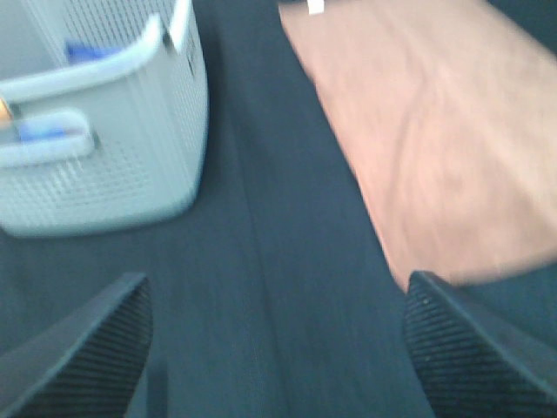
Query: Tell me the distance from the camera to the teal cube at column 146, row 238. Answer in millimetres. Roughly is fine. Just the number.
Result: Can't see any teal cube.
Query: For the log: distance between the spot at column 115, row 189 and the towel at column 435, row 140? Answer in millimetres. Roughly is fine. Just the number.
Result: 366
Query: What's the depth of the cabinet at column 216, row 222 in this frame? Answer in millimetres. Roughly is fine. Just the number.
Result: Cabinet not found.
